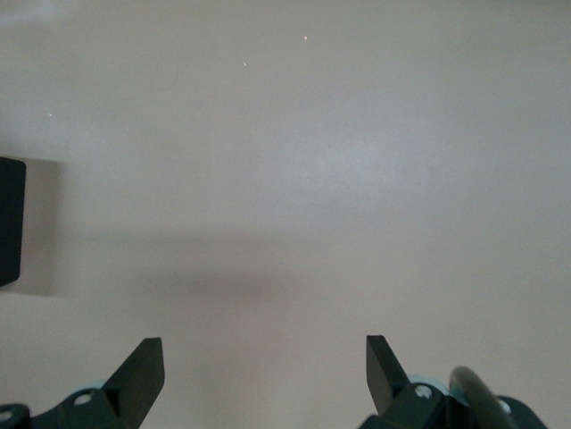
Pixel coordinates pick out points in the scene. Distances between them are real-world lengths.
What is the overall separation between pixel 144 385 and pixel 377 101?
581mm

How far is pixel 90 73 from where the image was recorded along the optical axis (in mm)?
613

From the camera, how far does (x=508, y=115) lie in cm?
59.7

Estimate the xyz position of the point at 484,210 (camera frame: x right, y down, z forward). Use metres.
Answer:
(0.349, -0.010, 0.610)

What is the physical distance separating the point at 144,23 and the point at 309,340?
2.097ft

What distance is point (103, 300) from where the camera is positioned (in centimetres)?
64.1

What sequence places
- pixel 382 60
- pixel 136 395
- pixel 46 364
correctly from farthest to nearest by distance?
1. pixel 46 364
2. pixel 382 60
3. pixel 136 395

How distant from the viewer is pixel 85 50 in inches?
24.05

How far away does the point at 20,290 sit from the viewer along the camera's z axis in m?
0.644

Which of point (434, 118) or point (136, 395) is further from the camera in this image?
point (434, 118)

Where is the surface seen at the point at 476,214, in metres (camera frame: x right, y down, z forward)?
(0.337, -0.003, 0.611)

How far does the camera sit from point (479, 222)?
2.006 feet

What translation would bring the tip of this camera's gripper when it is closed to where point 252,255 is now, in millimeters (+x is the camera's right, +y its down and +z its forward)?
(-52, 11, 463)

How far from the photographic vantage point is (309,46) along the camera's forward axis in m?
0.599

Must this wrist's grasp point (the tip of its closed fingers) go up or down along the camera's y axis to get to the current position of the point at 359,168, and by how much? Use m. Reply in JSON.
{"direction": "up", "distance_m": 0.144}

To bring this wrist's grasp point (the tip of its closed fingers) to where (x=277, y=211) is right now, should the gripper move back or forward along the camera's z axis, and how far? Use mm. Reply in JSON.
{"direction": "forward", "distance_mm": 457}

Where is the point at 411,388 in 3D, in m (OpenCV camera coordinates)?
(0.039, 0.054, 0.107)

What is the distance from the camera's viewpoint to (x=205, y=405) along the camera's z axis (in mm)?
649

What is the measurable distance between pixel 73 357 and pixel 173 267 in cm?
26.3

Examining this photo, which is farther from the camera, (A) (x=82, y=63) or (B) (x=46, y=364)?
(B) (x=46, y=364)

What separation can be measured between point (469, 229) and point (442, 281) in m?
0.104

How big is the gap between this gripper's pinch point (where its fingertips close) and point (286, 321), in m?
0.489

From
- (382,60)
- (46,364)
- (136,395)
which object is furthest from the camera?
(46,364)

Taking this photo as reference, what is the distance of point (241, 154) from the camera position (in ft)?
2.020

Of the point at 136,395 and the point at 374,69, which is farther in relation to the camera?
the point at 374,69

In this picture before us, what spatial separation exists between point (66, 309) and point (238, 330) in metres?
0.328

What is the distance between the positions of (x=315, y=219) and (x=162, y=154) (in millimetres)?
298
